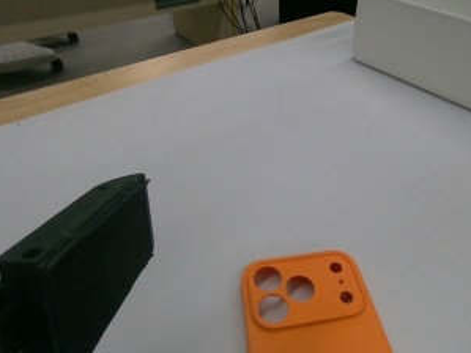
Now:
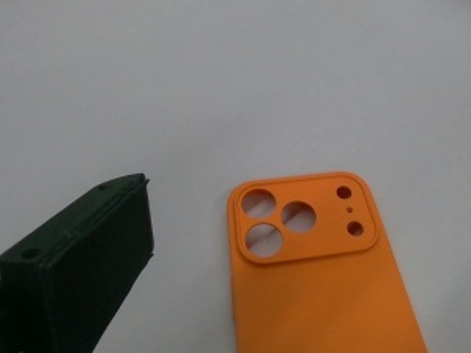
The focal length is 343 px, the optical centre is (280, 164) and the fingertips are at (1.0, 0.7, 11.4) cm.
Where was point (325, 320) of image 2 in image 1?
out of view
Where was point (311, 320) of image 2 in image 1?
out of view
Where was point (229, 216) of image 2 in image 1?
[243, 289]
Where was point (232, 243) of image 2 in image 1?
[246, 311]
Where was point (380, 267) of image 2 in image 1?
[368, 328]
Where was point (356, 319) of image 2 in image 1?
out of view
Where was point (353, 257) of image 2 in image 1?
[346, 321]
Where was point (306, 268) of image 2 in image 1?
[309, 332]
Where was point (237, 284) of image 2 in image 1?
[252, 347]
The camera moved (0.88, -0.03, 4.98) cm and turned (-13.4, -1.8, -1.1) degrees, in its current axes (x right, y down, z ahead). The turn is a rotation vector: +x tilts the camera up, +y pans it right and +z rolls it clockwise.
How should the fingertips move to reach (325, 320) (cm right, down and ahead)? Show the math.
In image 1: out of view, so can't triangulate
Depth: about 14.3 cm
Right of the camera = (x - centre x) * depth / focal length = (325 - 280) * 14.3 / 343 = 1.9 cm
Down from the camera = (y - centre y) * depth / focal length = (320 - 164) * 14.3 / 343 = 6.5 cm
Offset = (right, down, depth) - fingertips = (1.9, 6.5, 14.3) - (1.0, 0.7, 11.4) = (0.9, 5.8, 2.9) cm
Between the fingers? no
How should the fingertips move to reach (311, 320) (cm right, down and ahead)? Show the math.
In image 1: out of view, so can't triangulate
Depth: about 14.3 cm
Right of the camera = (x - centre x) * depth / focal length = (311 - 280) * 14.3 / 343 = 1.3 cm
Down from the camera = (y - centre y) * depth / focal length = (320 - 164) * 14.3 / 343 = 6.5 cm
Offset = (right, down, depth) - fingertips = (1.3, 6.5, 14.3) - (1.0, 0.7, 11.4) = (0.3, 5.8, 2.9) cm
Between the fingers? no
